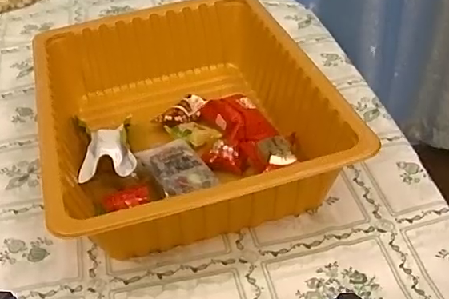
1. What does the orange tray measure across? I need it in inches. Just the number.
8.3
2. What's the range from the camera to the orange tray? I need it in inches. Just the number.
21.9
